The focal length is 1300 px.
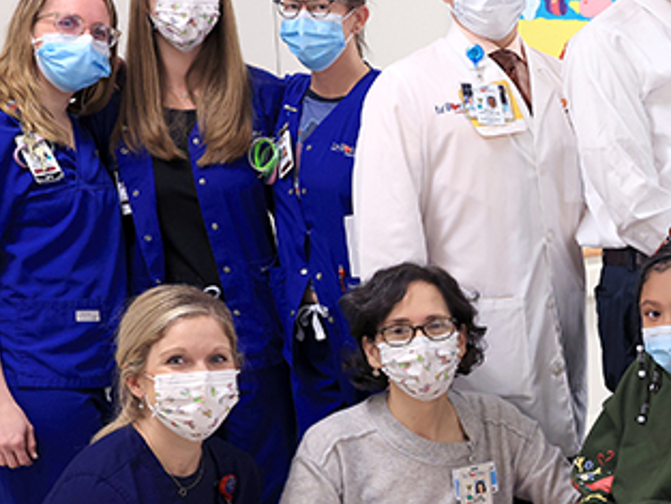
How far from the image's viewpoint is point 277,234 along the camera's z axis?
9.67 feet

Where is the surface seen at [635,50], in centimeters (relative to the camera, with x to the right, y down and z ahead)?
(60, -41, 258)

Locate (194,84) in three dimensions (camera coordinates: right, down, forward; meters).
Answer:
(-0.30, -0.36, 2.94)

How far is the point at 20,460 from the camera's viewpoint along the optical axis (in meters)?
2.80

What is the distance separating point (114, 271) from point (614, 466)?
118 centimetres

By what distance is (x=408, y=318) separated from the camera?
90.7 inches

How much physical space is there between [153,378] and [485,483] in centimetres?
62

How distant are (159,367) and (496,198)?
2.58 ft

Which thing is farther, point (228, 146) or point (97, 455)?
point (228, 146)

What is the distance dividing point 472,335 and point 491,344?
8.5 inches

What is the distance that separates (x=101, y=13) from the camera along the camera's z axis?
2.87m

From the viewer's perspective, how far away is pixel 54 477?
2.87 m

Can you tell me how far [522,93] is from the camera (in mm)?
2699

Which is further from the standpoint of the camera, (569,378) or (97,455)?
(569,378)

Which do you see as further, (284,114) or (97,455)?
(284,114)

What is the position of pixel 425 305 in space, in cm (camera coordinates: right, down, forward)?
(16, 10, 231)

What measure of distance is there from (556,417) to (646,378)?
1.38ft

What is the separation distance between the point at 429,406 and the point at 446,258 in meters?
0.37

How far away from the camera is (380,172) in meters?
2.58

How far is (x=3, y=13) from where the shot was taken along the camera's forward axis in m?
3.42

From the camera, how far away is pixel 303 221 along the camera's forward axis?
2897 millimetres
